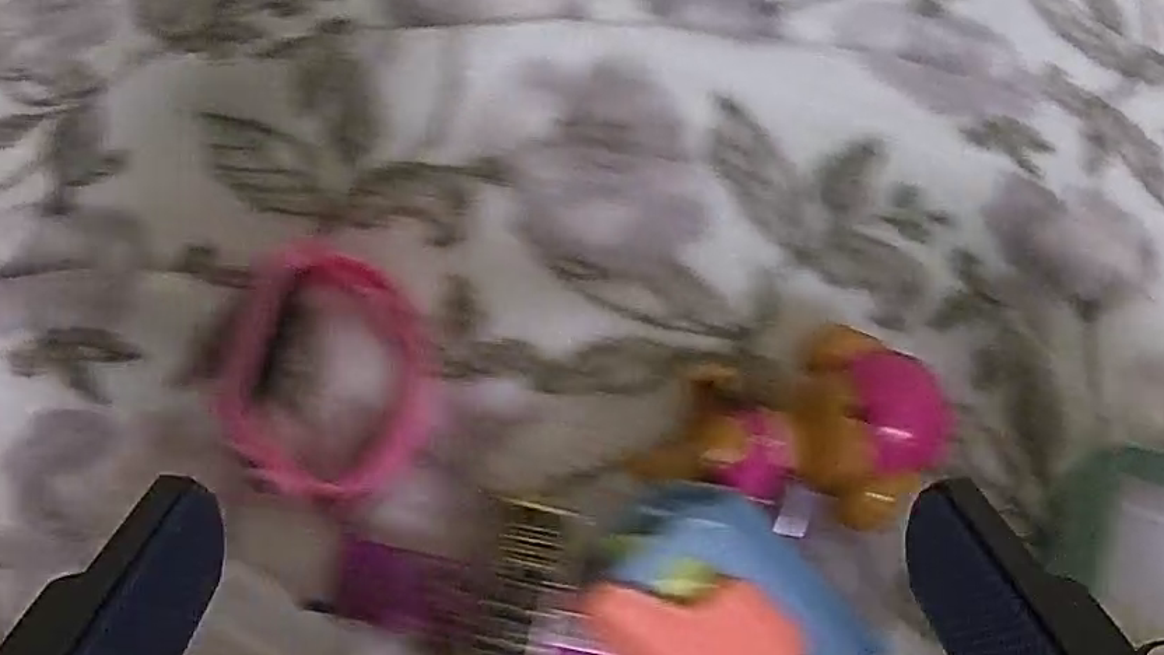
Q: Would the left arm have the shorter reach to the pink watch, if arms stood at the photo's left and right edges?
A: yes
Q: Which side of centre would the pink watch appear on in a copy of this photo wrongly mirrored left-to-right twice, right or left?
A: left
